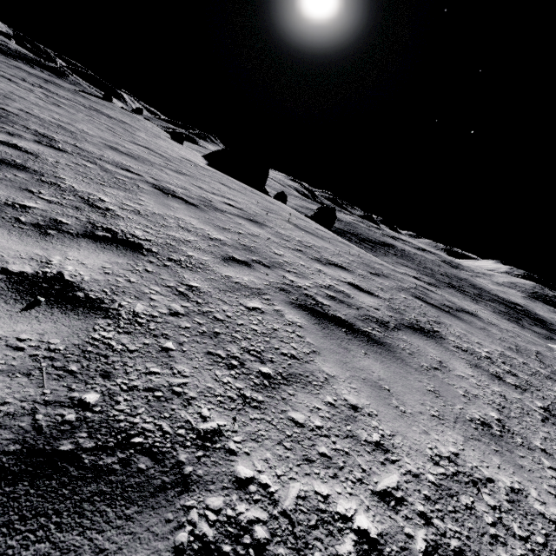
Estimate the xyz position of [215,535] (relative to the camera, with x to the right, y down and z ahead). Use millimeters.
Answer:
(-211, 875, 944)

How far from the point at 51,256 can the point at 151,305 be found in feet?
2.71

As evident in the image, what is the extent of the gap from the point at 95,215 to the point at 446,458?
12.4 feet

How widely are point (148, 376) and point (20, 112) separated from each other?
953 centimetres

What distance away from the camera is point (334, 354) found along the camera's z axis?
7.73 feet

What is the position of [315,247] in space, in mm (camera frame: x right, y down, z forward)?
(901, -735, 6625)

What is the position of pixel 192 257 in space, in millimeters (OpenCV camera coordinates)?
(-933, -223, 3031)

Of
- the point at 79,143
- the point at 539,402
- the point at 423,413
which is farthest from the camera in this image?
the point at 79,143

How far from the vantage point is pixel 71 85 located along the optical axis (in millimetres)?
38531

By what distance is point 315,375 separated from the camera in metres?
1.98

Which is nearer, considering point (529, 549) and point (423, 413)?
point (529, 549)

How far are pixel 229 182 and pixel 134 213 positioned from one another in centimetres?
998

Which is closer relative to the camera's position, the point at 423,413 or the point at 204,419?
the point at 204,419

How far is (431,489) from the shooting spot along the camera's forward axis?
1479 millimetres

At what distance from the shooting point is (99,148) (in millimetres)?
7062

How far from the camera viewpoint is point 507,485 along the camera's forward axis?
5.73 feet

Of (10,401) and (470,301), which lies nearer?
(10,401)

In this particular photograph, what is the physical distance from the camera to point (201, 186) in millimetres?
8117

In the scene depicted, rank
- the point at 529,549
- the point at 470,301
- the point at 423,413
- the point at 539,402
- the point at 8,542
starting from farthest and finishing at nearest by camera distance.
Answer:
1. the point at 470,301
2. the point at 539,402
3. the point at 423,413
4. the point at 529,549
5. the point at 8,542

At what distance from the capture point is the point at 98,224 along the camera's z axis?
2.84m

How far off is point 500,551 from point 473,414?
4.04 ft

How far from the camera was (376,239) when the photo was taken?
2761 inches

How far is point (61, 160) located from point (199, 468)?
540 cm
